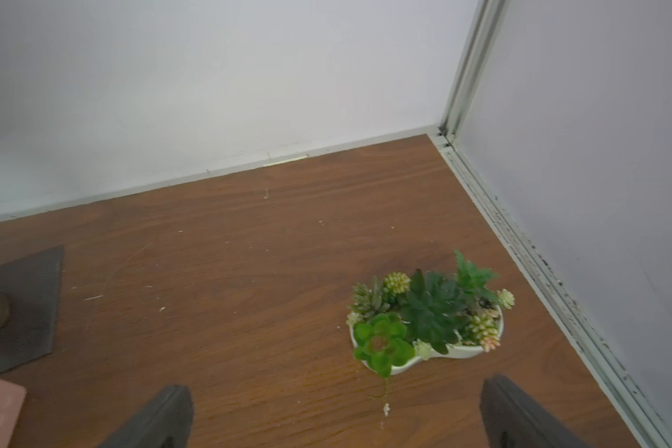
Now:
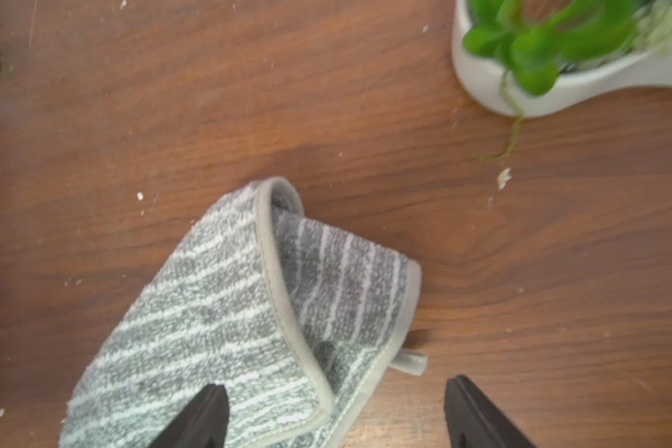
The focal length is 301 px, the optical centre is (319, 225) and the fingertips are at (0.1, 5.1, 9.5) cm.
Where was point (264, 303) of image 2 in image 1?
out of view
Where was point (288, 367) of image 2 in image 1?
out of view
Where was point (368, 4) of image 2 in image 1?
[309, 314]
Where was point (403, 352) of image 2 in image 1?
out of view
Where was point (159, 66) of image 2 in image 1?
[183, 348]
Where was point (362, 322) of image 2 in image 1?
out of view
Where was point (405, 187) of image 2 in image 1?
[336, 420]
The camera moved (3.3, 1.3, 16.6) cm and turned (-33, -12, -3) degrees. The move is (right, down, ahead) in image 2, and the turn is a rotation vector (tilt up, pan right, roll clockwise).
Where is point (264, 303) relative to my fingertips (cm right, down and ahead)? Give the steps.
Match in image 1: out of view, so can't triangulate
Depth by eye ≈ 12.3 cm
Right of the camera ≈ -2.3 cm
Down from the camera ≈ 3.0 cm
Offset = (right, down, depth) − fingertips = (-2.3, 3.0, 12.3) − (0.1, 5.1, 9.5) = (-2.4, -2.1, 2.8) cm
If I closed now, would that point be between the fingertips? no
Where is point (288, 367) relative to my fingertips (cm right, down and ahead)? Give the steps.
Match in image 1: out of view, so can't triangulate
Depth by eye ≈ 12.7 cm
Right of the camera ≈ -1.3 cm
Down from the camera ≈ 5.6 cm
Offset = (right, down, depth) − fingertips = (-1.3, 5.6, 12.7) − (0.1, 5.1, 9.5) = (-1.4, 0.5, 3.2) cm
If I closed now, would that point be between the fingertips? no
